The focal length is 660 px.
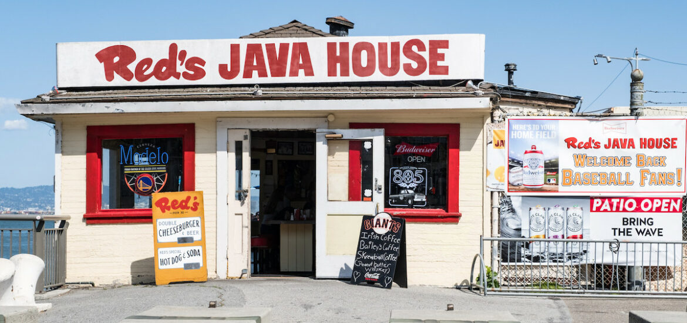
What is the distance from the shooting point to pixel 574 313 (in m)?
8.38

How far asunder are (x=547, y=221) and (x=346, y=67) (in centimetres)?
392

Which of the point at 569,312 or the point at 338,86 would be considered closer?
the point at 569,312

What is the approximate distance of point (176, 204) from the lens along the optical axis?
10.1 meters

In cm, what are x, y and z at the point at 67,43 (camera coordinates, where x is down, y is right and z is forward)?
(-193, -452, 1083)

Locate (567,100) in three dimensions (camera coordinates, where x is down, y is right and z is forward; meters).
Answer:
(-1.45, 5.29, 15.62)

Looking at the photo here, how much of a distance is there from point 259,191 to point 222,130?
3.85m

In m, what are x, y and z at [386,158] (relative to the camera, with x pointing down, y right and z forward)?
(-0.05, 0.68, 10.36)

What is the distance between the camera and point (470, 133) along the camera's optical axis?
10.2 m

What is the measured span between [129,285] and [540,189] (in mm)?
6580

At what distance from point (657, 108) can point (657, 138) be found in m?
3.58

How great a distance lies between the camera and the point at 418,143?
10.4 meters

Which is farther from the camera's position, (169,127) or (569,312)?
(169,127)

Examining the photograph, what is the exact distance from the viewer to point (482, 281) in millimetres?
9703

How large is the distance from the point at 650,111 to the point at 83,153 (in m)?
10.3

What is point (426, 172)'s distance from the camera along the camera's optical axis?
1038 cm

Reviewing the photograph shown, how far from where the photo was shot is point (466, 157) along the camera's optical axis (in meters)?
10.2

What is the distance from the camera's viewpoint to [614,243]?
9.99 meters

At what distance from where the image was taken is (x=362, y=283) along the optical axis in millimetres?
9727

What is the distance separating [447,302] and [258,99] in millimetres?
4035

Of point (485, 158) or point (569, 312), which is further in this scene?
point (485, 158)
